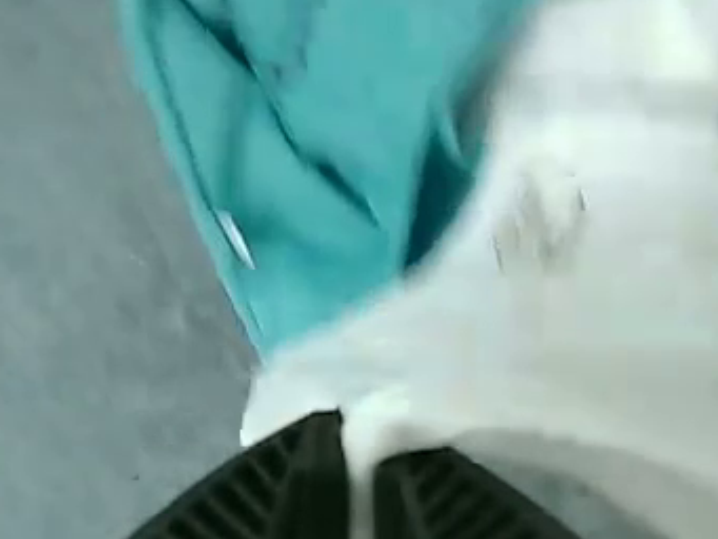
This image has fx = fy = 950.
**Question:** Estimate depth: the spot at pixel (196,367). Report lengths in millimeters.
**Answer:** ~350 millimeters

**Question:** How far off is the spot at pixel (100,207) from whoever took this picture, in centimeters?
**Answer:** ~37.9 centimeters

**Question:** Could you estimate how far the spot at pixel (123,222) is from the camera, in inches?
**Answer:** ~14.7 inches

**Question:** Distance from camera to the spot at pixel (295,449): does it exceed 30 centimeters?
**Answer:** No

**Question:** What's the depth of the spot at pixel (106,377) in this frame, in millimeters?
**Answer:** ~363 millimeters

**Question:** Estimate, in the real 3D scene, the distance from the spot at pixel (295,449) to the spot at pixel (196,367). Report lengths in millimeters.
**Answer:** ~230 millimeters

